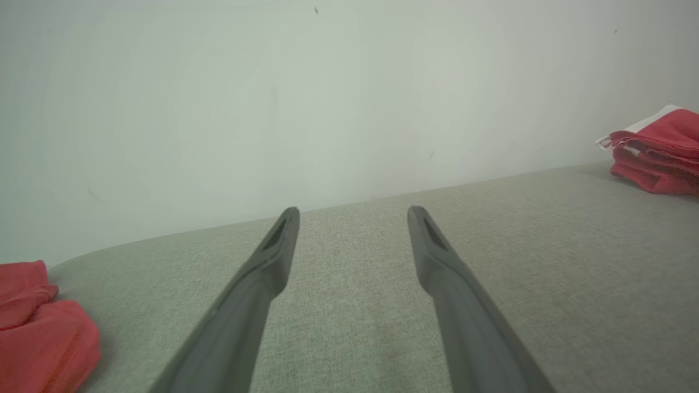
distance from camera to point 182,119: 40.9 cm.
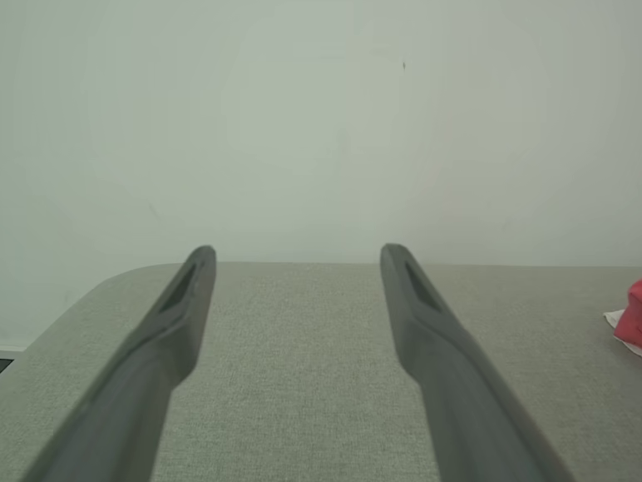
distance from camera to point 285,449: 26.5 cm.
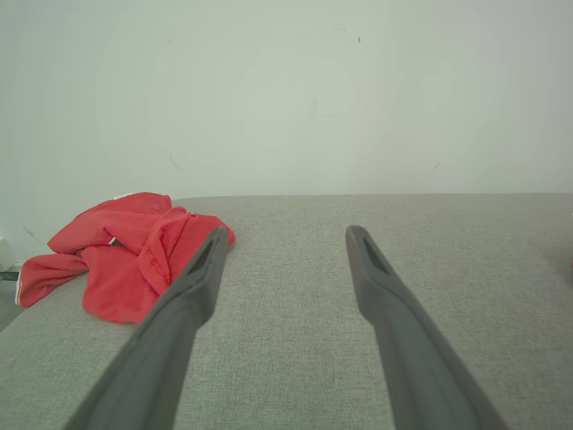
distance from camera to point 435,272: 29.1 cm.
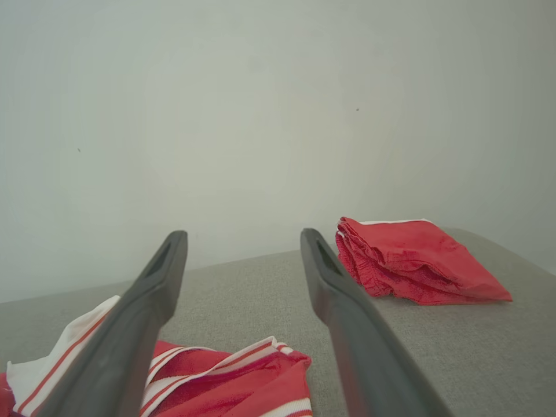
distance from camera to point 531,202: 64.5 cm.
